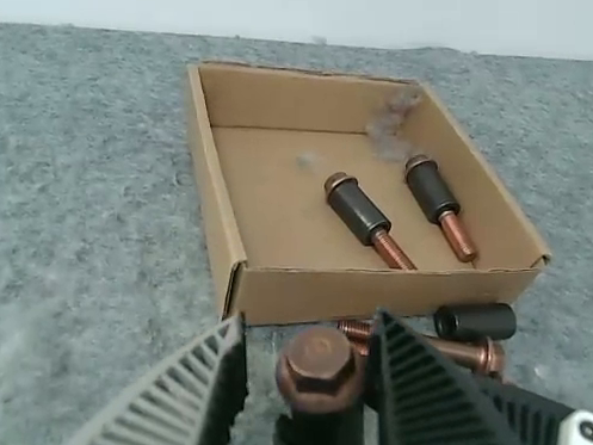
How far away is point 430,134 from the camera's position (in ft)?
1.105

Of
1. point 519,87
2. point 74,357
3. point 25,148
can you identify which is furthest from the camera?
point 519,87

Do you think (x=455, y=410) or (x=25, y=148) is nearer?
(x=455, y=410)

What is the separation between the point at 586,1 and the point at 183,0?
0.380 m

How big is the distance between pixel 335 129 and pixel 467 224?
109mm

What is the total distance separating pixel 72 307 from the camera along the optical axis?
0.217m

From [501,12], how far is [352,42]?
0.483 feet

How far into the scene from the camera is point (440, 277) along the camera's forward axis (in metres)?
0.230

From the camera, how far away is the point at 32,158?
276 mm

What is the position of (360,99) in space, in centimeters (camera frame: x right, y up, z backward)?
(4.1, 7.7, -34.2)

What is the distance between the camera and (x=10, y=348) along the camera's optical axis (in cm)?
20.0

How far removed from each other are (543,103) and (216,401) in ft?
1.453

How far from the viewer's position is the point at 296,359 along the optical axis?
0.353 feet

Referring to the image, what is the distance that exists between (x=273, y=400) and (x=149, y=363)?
0.161 feet

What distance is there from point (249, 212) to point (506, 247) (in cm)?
13.2

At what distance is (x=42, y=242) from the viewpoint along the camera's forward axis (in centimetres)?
23.8

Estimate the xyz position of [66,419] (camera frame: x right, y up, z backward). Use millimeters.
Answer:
(-79, -68, -185)

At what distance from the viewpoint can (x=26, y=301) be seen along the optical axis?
216 millimetres

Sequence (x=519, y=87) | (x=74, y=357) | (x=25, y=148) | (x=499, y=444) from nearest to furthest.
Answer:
(x=499, y=444) < (x=74, y=357) < (x=25, y=148) < (x=519, y=87)

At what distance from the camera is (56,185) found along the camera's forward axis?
265 millimetres

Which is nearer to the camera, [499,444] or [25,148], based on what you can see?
[499,444]

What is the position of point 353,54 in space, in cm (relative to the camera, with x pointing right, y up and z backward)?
(4.9, 14.4, -46.7)

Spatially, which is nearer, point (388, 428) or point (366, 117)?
point (388, 428)
